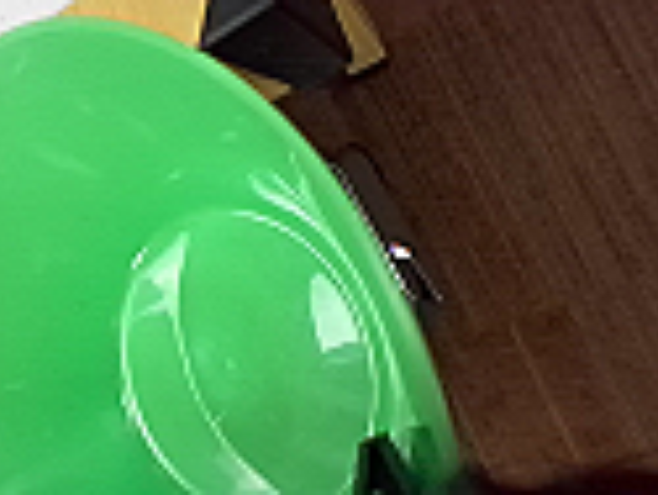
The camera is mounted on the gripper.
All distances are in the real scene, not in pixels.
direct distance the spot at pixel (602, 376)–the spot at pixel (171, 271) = 38 inches
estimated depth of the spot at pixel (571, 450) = 38 inches
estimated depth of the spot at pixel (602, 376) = 36 inches
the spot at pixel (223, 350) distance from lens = 7 inches
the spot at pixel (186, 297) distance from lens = 7 inches
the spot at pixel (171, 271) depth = 8 inches
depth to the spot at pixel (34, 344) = 7 inches
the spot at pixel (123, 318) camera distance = 8 inches
